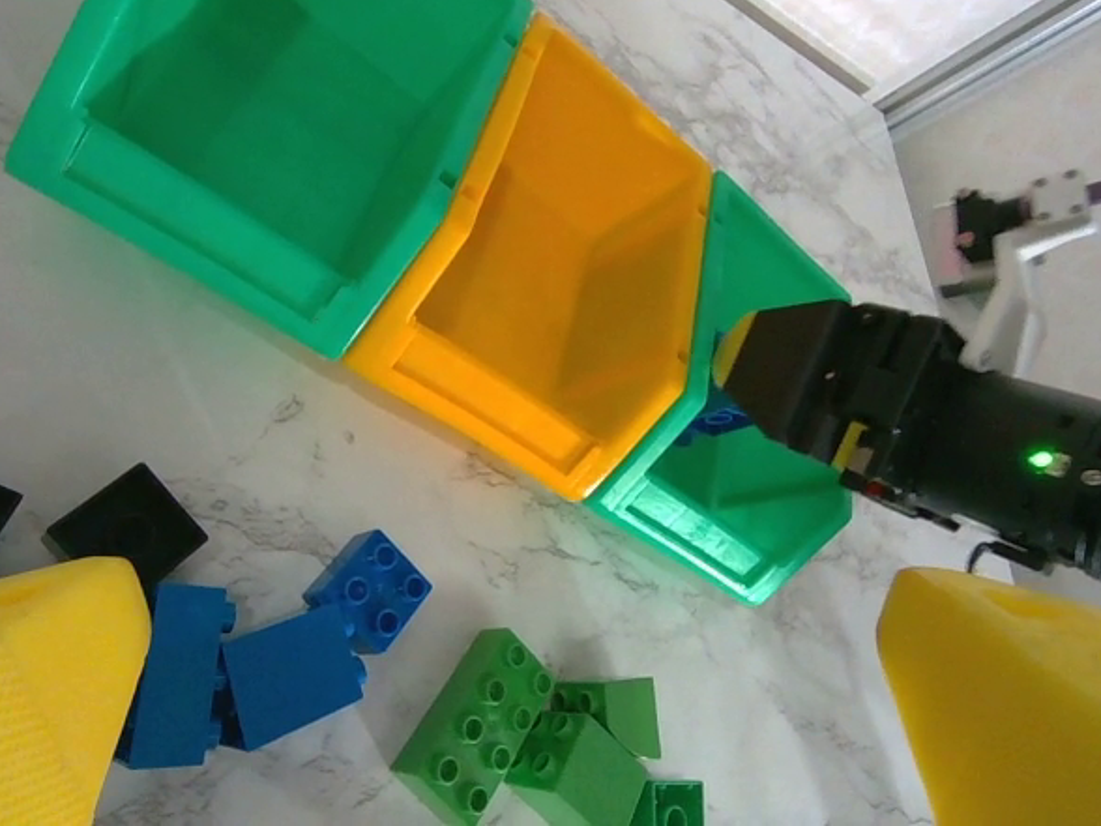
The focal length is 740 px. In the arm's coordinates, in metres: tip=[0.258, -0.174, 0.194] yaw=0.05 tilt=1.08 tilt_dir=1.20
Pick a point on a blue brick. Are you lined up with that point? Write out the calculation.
Blue brick: pixel (173, 727)
Spot straight below the gripper: (184, 649)
Error right in the image ≈ 0.001 m
Error up in the image ≈ -0.020 m
Image right, in the arm's axes = (cos(yaw), sin(yaw)) = (cos(0.05), sin(0.05)) = (0.999, 0.050)
Image up, in the arm's axes = (-sin(yaw), cos(yaw)) = (-0.050, 0.999)
Move = error right × image right + error up × image up = 0.001 × (0.999, 0.050) + (-0.020) × (-0.050, 0.999) = (0.002, -0.020) m
Target = tip + move = (0.258, -0.174) + (0.002, -0.020) = (0.260, -0.194) m
Length of the move = √(0.002² + (-0.020)²) = 0.02010 m
Lined up (within 0.02 m)? 0.02010 ≥ 0.02, so no
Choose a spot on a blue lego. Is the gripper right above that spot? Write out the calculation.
Blue lego: pixel (371, 581)
Spot straight below the gripper: (184, 649)
Error right in the image ≈ 0.062 m
Error up in the image ≈ 0.027 m
Image right, in the arm's axes = (cos(yaw), sin(yaw)) = (cos(0.05), sin(0.05)) = (0.999, 0.050)
Image up, in the arm's axes = (-sin(yaw), cos(yaw)) = (-0.050, 0.999)
Move = error right × image right + error up × image up = 0.062 × (0.999, 0.050) + 0.027 × (-0.050, 0.999) = (0.061, 0.030) m
Target = tip + move = (0.258, -0.174) + (0.061, 0.030) = (0.319, -0.144) m
Length of the move = √(0.061² + 0.030²) = 0.068 m
Lined up (within 0.02 m)? 0.068 ≥ 0.02, so no
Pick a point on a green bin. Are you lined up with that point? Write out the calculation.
Green bin: pixel (264, 100)
Spot straight below the gripper: (184, 649)
Error right in the image ≈ -0.002 m
Error up in the image ≈ 0.224 m
Image right, in the arm's axes = (cos(yaw), sin(yaw)) = (cos(0.05), sin(0.05)) = (0.999, 0.050)
Image up, in the arm's axes = (-sin(yaw), cos(yaw)) = (-0.050, 0.999)
Move = error right × image right + error up × image up = -0.002 × (0.999, 0.050) + 0.224 × (-0.050, 0.999) = (-0.013, 0.224) m
Target = tip + move = (0.258, -0.174) + (-0.013, 0.224) = (0.245, 0.050) m
Length of the move = √((-0.013)² + 0.224²) = 0.224 m
Lined up (within 0.02 m)? 0.224 ≥ 0.02, so no
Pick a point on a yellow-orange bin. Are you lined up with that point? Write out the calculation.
Yellow-orange bin: pixel (538, 321)
Spot straight below the gripper: (184, 649)
Error right in the image ≈ 0.148 m
Error up in the image ≈ 0.165 m
Image right, in the arm's axes = (cos(yaw), sin(yaw)) = (cos(0.05), sin(0.05)) = (0.999, 0.050)
Image up, in the arm's axes = (-sin(yaw), cos(yaw)) = (-0.050, 0.999)
Move = error right × image right + error up × image up = 0.148 × (0.999, 0.050) + 0.165 × (-0.050, 0.999) = (0.140, 0.172) m
Target = tip + move = (0.258, -0.174) + (0.140, 0.172) = (0.398, -0.002) m
Length of the move = √(0.140² + 0.172²) = 0.222 m
Lined up (within 0.02 m)? 0.222 ≥ 0.02, so no
